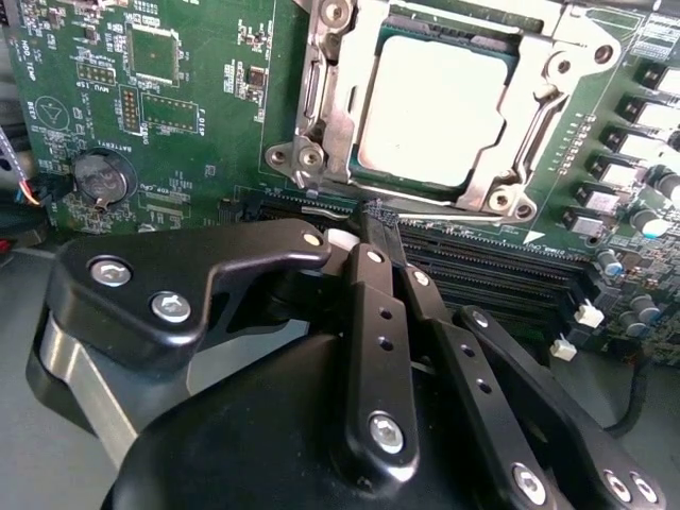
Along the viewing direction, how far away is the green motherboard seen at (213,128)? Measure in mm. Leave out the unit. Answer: 151
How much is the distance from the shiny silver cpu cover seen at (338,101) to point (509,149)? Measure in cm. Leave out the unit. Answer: 6
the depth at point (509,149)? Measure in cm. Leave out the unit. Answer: 14
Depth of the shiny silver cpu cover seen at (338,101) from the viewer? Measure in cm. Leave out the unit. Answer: 13
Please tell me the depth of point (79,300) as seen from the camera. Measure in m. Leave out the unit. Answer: 0.07
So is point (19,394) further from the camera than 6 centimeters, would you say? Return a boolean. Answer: True
